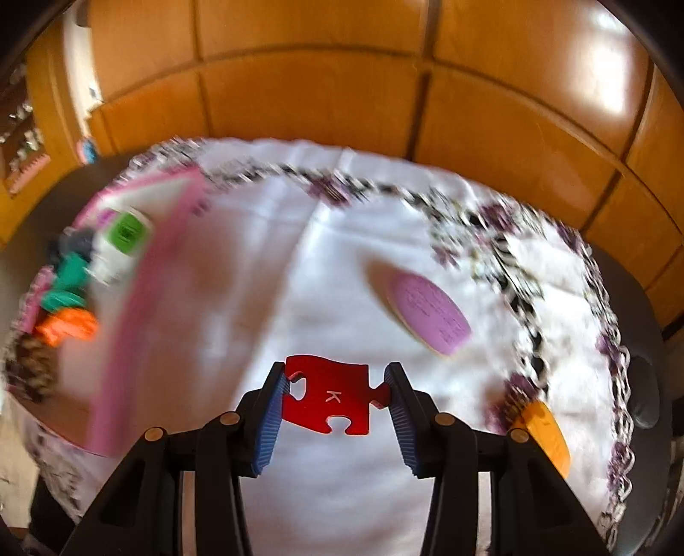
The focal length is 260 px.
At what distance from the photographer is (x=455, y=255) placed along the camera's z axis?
236 mm

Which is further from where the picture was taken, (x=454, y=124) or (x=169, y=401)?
(x=454, y=124)

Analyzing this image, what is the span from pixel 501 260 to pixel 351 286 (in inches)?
6.63

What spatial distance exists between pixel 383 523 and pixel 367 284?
0.576ft

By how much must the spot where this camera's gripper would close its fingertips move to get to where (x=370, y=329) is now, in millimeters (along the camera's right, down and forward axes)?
(23, -15, 59)

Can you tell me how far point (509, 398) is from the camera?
15.9 centimetres

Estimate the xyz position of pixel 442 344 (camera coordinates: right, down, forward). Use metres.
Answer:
(0.072, 0.031, 0.167)

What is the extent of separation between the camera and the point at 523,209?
11.68 inches

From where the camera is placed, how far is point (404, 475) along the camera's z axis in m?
0.131

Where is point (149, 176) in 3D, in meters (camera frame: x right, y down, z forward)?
(-0.298, -0.196, 0.308)

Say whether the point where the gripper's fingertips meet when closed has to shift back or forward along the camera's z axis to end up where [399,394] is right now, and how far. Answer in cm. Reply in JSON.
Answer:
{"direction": "back", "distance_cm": 3.5}

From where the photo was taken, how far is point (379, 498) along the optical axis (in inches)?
4.83

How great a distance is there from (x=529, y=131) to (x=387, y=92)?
0.229 m

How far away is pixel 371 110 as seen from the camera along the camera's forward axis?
32.5cm

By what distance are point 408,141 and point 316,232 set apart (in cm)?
25.9

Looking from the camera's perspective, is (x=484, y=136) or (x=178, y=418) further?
(x=484, y=136)

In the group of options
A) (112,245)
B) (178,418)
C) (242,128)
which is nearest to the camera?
(178,418)

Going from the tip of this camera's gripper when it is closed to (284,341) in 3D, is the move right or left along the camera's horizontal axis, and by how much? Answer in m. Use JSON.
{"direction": "left", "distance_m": 0.037}

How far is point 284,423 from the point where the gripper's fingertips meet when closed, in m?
0.054

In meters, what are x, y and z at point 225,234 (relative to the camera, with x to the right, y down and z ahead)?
(-0.105, -0.062, 0.231)

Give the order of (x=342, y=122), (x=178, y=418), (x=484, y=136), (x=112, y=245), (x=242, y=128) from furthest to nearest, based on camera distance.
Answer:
(x=242, y=128) → (x=342, y=122) → (x=484, y=136) → (x=112, y=245) → (x=178, y=418)

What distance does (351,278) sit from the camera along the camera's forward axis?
0.212 meters

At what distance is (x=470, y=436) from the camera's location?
0.214 ft

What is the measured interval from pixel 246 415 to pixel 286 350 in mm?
96

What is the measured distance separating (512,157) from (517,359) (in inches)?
13.09

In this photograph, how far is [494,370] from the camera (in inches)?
6.78
